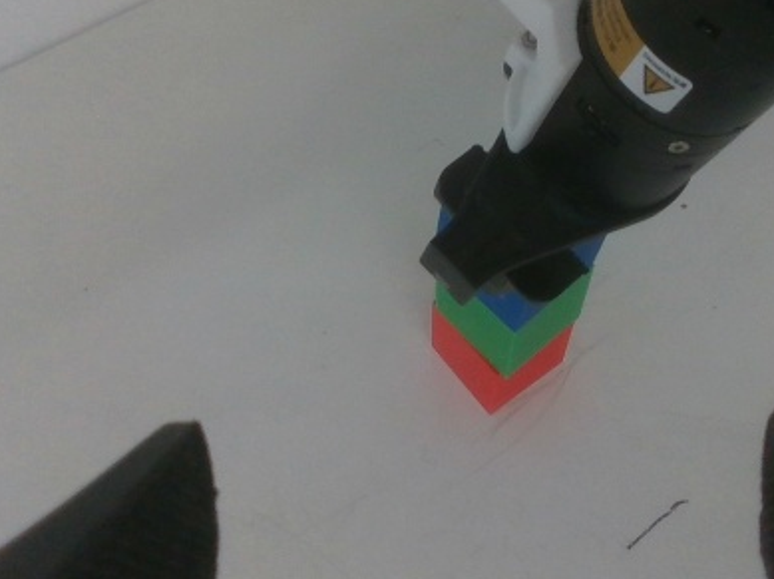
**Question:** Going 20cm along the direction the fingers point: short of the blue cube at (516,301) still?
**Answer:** yes

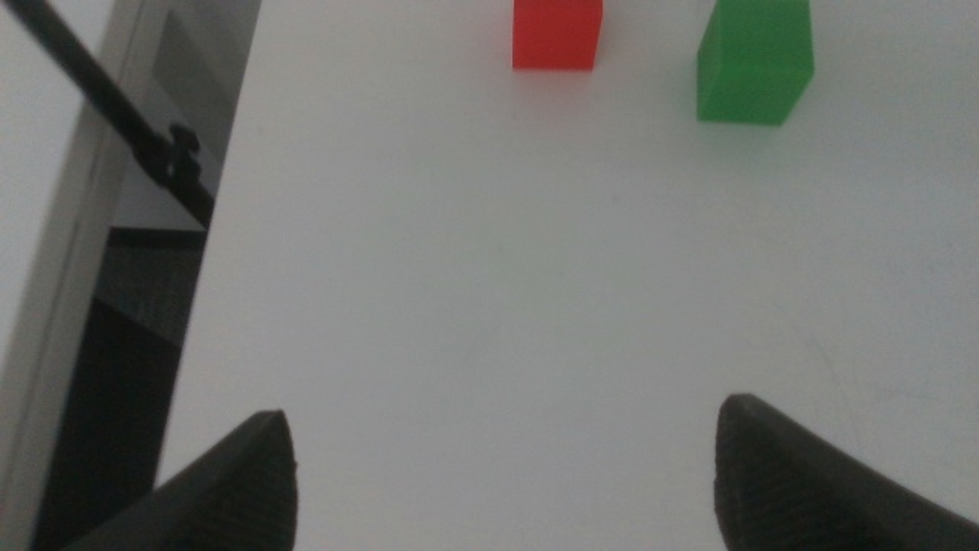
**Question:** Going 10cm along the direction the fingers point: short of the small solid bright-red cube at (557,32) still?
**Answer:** yes

